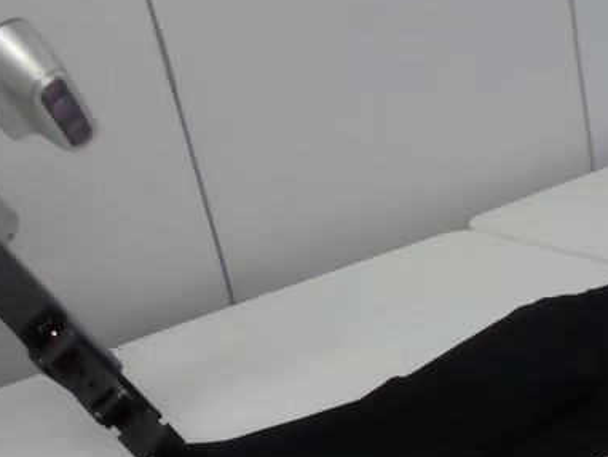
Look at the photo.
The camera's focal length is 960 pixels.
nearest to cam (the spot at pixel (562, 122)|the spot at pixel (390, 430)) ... spot at pixel (390, 430)
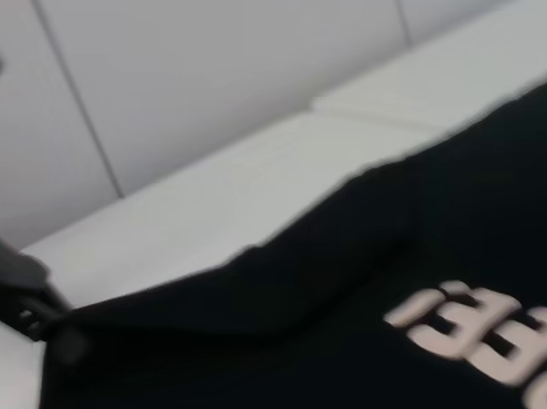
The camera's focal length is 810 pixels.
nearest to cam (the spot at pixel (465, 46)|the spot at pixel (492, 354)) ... spot at pixel (492, 354)
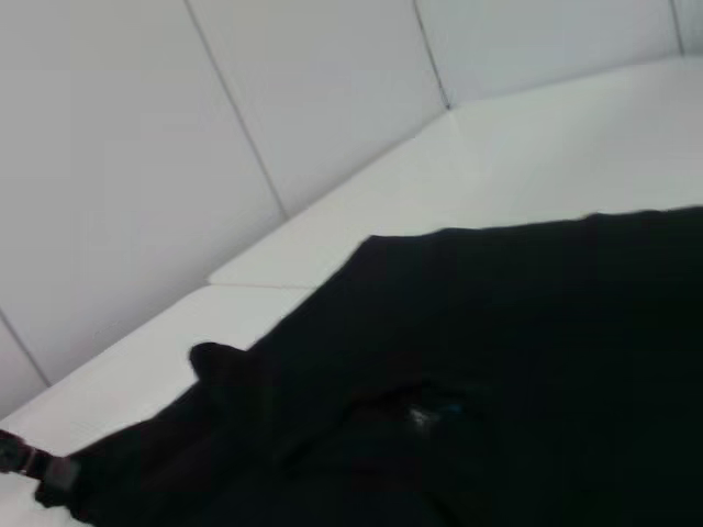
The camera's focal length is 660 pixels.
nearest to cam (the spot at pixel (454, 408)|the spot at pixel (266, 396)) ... spot at pixel (454, 408)
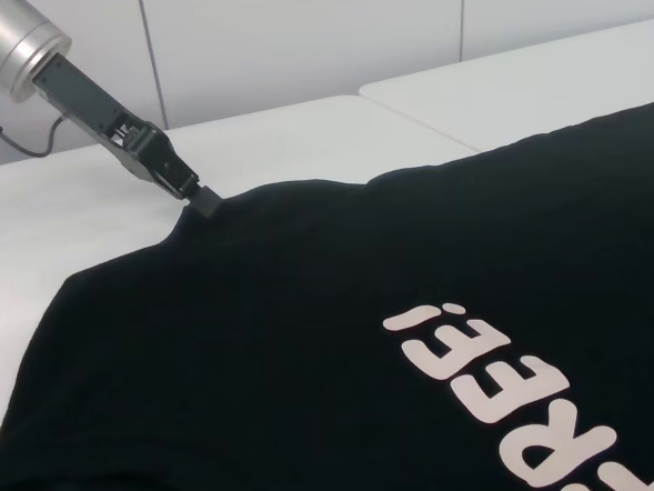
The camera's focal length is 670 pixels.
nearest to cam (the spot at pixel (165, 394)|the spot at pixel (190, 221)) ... spot at pixel (165, 394)
